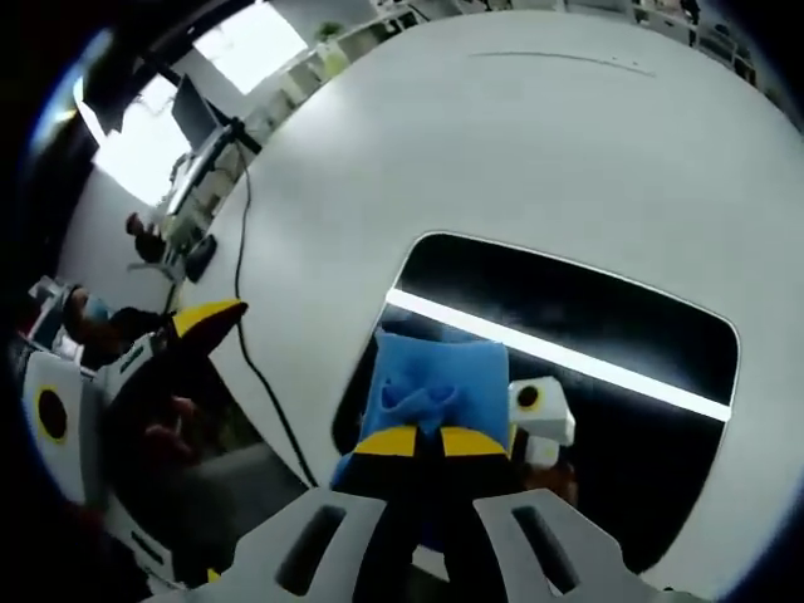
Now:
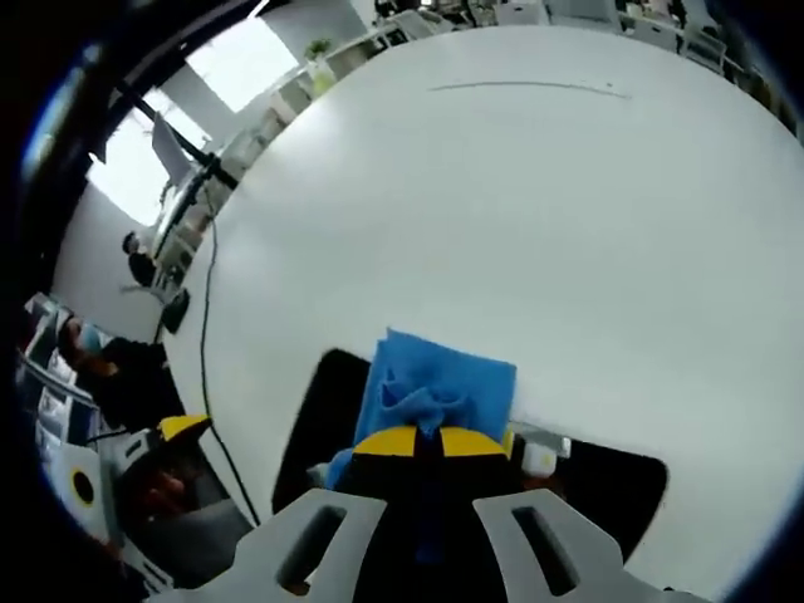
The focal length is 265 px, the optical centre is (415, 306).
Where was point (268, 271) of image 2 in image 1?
[328, 195]
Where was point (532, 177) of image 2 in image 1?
[585, 122]
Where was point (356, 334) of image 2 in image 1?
[451, 227]
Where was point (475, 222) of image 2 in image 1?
[548, 146]
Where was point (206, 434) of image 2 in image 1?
[238, 375]
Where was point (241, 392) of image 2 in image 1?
[295, 313]
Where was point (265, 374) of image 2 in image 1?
[332, 285]
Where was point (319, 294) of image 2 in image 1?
[401, 201]
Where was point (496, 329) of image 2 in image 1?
[585, 218]
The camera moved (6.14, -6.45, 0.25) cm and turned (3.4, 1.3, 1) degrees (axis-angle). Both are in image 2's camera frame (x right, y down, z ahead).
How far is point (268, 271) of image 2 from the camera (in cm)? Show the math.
Match in image 1: (328, 195)
Lens distortion: too large to triangulate
Estimated depth ≈ 25.9 cm
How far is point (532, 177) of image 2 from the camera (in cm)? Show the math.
Match in image 1: (585, 122)
Lens distortion: too large to triangulate
Estimated depth ≈ 17.3 cm
